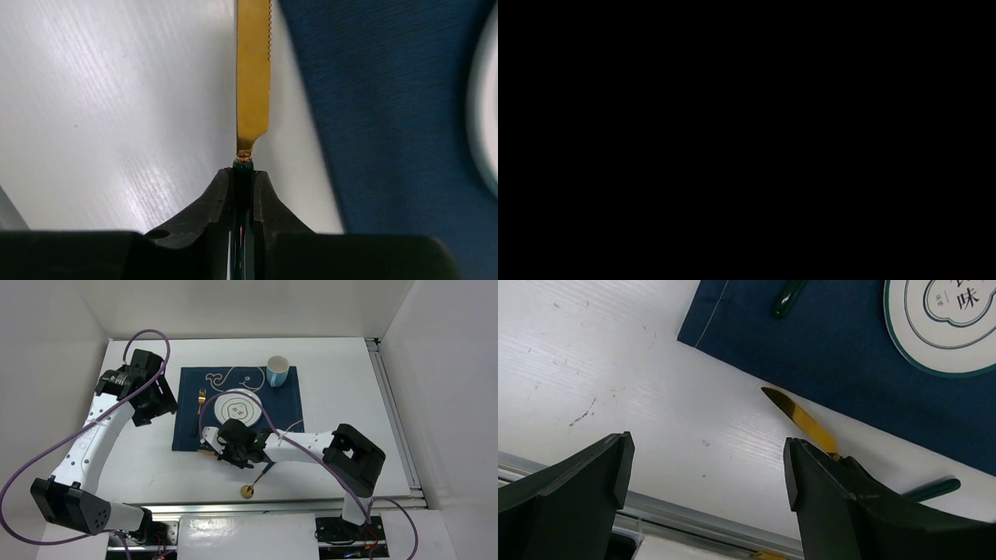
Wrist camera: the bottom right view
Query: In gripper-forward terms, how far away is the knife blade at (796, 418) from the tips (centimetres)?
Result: 14.3 cm
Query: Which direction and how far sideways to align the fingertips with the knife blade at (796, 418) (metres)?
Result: Right 0.081 m
